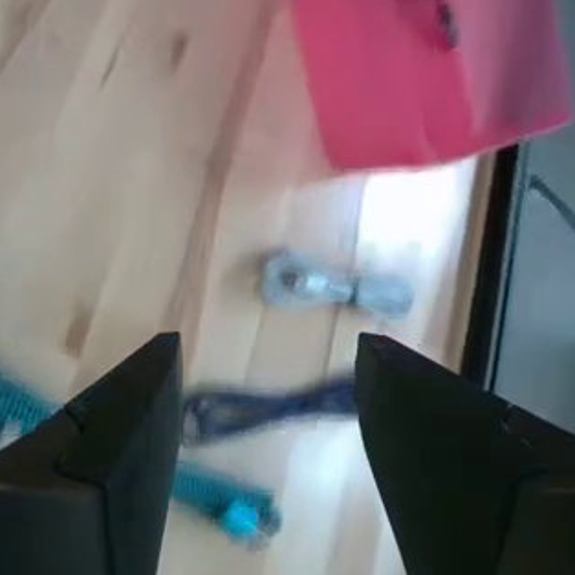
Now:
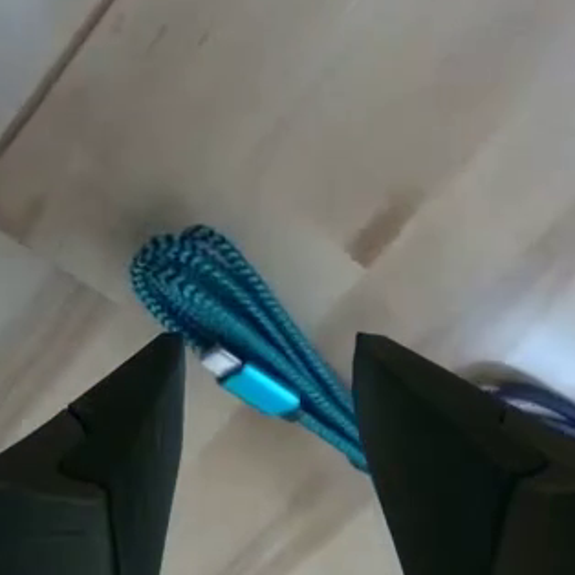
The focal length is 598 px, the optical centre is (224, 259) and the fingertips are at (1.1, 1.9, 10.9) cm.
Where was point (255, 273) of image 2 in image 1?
[18, 382]
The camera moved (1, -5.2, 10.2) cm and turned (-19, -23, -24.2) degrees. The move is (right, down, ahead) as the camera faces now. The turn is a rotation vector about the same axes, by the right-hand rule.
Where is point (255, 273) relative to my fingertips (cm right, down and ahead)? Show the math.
Match in image 1: (18, 382)
Lens distortion: small
Without the rotation = (18, 382) rotated by (19, 23, 24.2) degrees = (272, 142)
Shift in y = 142 - 273 = -131 px
Pixels from centre = 142 - 259 = -117 px
Depth = (focal length * move down - pixels from centre * move ahead) / shift = (598 * (-5.2) - (-117) * 10.2) / (-131) = (-3109.6 - (-1193.4)) / (-131) = -1916.2 / (-131) = 14.6 cm
Right of the camera = (x - centre x) * depth / focal length = (255 - 224) * 14.6 / 598 = 0.8 cm
Down from the camera = (y - centre y) * depth / focal length = (273 - 259) * 14.6 / 598 = 0.3 cm
Offset = (right, down, depth) - fingertips = (0.8, 0.3, 14.6) - (1.1, 1.9, 10.9) = (-0.3, -1.6, 3.7) cm
Between the fingers? no
